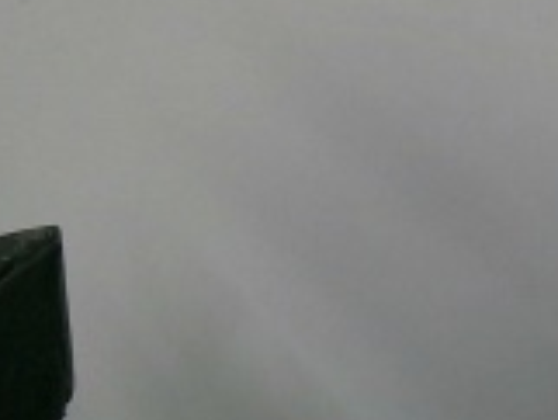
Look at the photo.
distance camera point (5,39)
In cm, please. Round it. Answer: 18 centimetres
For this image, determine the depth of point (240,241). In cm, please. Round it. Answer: 14 centimetres
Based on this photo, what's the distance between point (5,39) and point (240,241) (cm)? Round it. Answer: 8 centimetres
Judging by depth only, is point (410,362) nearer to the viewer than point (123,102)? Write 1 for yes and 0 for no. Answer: 1
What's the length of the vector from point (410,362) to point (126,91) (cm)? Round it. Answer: 9 centimetres
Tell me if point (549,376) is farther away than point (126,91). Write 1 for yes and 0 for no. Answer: 0
